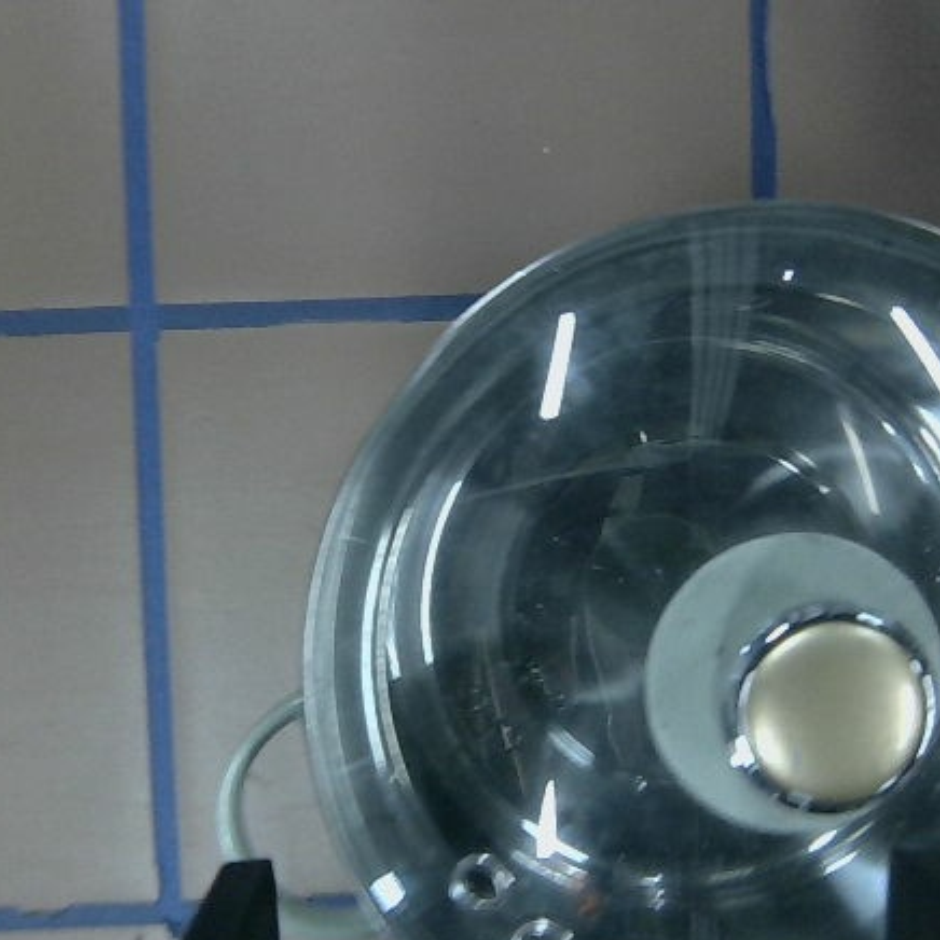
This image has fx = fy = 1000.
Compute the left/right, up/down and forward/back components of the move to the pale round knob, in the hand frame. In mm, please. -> right by 56 / up by 16 / forward by 46
